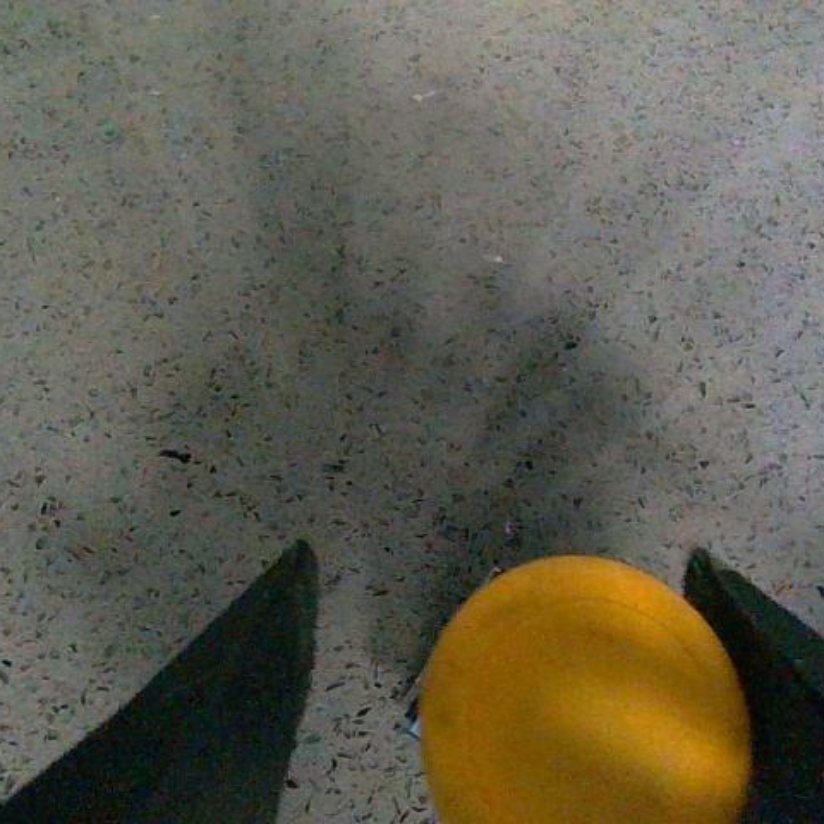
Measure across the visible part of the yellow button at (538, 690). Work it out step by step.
Real span ≈ 3.7 cm
Edge pixels: (423, 690), (740, 690)
Span in pixels = 740 - 423 = 317 px
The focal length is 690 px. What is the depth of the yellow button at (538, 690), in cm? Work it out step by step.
Distance = focal length × real span / span in pixels = 690 × 3.7 / 317 = 8.1 cm
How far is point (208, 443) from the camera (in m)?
0.155
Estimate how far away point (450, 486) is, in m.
0.155
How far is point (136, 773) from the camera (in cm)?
5.9
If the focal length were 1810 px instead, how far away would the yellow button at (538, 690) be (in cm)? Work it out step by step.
Distance = focal length × real span / span in pixels = 1810 × 3.7 / 317 = 21.1 cm
